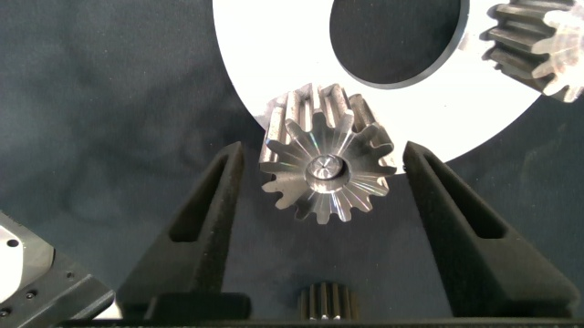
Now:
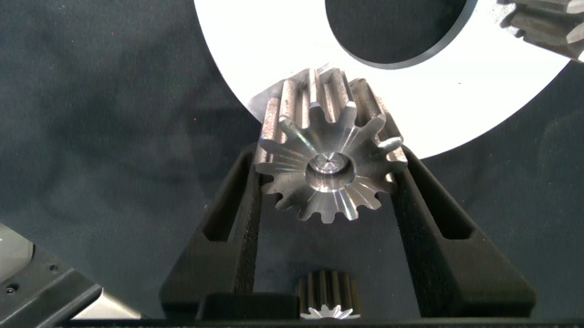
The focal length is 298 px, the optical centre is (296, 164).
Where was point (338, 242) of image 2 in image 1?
[338, 256]
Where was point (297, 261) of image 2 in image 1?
[300, 273]
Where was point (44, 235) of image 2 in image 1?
[70, 244]
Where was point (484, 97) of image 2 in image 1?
[466, 129]
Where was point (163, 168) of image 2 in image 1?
[181, 186]
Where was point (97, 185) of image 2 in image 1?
[121, 200]
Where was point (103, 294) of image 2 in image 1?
[115, 302]
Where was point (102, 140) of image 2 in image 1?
[129, 161]
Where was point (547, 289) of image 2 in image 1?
hidden
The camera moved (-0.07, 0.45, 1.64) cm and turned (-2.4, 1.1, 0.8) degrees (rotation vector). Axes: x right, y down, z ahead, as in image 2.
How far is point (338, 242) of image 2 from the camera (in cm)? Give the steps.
Same point in image 1: (338, 256)
Lens distortion: small
With the camera's turn undone = (338, 256) rotated by (2.4, -1.1, -0.8) degrees = (333, 242)
Disparity in x = 333 - 338 = -5 px, too small to triangulate
Estimated depth ≈ 17.7 cm
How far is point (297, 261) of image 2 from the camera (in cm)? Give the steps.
Same point in image 1: (300, 273)
Lens distortion: small
With the camera's turn undone = (300, 273) rotated by (2.4, -1.1, -0.8) degrees = (296, 259)
Disparity in y = 259 - 261 = -2 px, too small to triangulate
Estimated depth ≈ 18.7 cm
